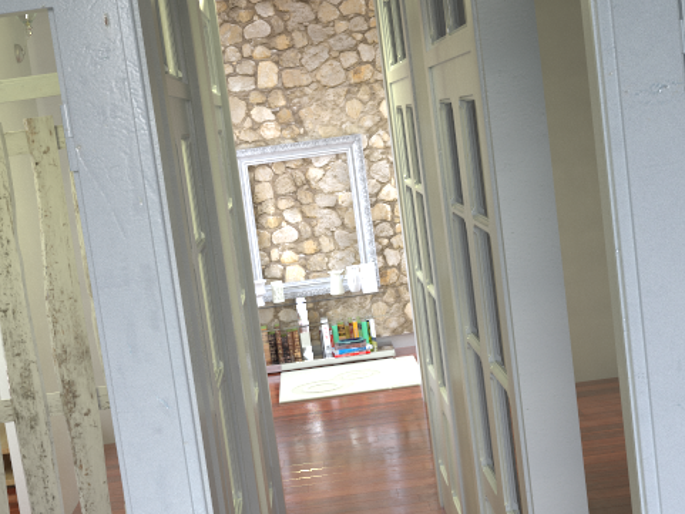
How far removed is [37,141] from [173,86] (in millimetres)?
1257

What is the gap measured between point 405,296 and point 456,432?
17.9 ft

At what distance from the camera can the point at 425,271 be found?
5.50 metres

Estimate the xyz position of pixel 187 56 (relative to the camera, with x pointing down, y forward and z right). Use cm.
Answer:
(-67, 423, -52)

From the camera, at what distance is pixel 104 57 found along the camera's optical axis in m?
1.86

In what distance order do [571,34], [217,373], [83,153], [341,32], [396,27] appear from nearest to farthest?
[83,153] → [217,373] → [396,27] → [571,34] → [341,32]

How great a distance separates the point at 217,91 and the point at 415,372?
3.99 metres

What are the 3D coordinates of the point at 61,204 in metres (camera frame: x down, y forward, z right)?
(-0.20, 4.73, -1.06)

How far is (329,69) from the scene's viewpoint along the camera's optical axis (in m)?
10.2

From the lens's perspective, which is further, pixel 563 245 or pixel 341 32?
pixel 341 32

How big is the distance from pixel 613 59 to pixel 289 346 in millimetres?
8424

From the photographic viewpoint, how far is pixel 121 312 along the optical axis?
1904 mm

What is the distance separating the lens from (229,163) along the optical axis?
601cm

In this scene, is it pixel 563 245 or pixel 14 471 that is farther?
pixel 563 245

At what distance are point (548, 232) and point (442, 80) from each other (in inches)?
39.3

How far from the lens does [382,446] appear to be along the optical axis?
295 inches

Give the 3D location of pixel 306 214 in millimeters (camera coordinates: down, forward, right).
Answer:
(-349, 10342, -294)

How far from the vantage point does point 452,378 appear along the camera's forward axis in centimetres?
490

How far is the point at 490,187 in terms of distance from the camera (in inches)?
124

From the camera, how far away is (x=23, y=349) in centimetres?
479

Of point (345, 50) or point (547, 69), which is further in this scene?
point (345, 50)

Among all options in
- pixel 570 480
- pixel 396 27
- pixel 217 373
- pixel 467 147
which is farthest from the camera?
pixel 396 27

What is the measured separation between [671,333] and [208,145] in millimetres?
2611
